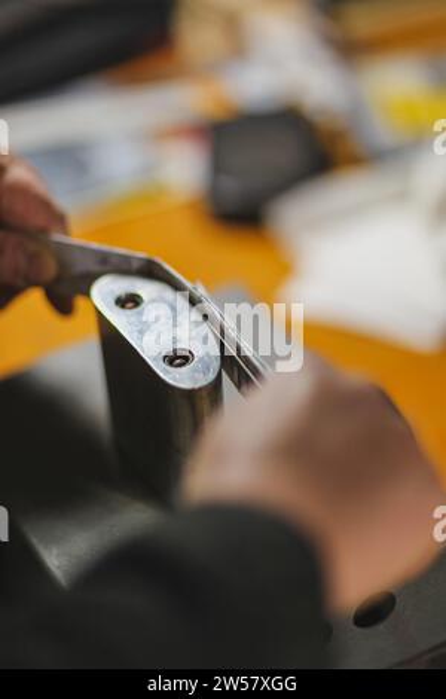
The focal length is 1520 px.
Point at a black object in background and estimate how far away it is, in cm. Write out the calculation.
Position in the image: (260, 161)
Endpoints: (210, 200), (311, 125)
Apparent size = √((311 - 210)² + (200 - 125)²) = 126 px
Physical size ≈ 11.5 cm
Distance from the camera = focal length · physical size / apparent size = 1520 · 11.5 / 126 = 138.7 cm
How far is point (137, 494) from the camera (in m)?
0.95
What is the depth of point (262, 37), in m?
1.61
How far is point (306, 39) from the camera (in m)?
1.57
